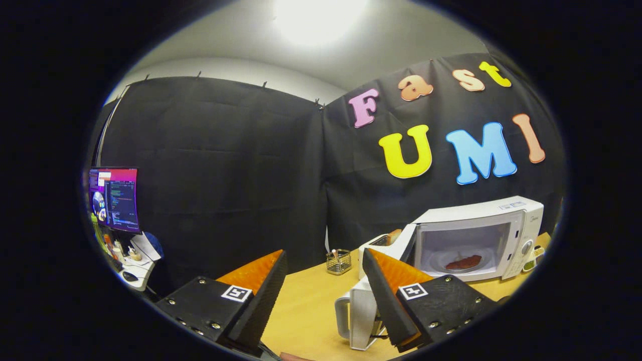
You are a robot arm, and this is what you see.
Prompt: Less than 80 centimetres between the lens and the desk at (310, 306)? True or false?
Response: True

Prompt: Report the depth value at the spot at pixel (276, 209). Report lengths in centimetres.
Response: 92.4 centimetres

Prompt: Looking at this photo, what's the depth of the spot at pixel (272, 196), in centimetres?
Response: 92.5 centimetres

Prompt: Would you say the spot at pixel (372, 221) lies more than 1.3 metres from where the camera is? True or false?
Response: False

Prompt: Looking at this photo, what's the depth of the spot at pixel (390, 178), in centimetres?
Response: 86.0 centimetres

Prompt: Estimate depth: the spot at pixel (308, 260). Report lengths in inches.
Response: 38.4 inches

